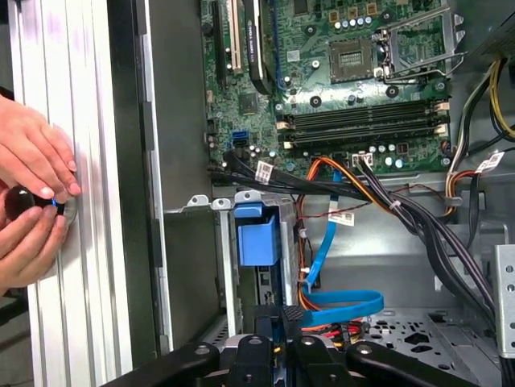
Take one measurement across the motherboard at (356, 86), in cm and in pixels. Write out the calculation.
True size ≈ 25.0 cm
Endpoints: (206, 88), (449, 85)
Apparent size = √((449 - 206)² + (88 - 85)²) = 243 px
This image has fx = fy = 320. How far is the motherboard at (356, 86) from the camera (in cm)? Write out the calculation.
Distance = focal length × true size / apparent size = 320 × 25.0 / 243 = 32.9 cm
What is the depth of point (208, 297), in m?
0.33
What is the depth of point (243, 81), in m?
0.35
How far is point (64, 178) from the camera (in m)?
0.41
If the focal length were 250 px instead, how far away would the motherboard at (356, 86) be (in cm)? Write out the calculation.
Distance = focal length × true size / apparent size = 250 × 25.0 / 243 = 25.7 cm
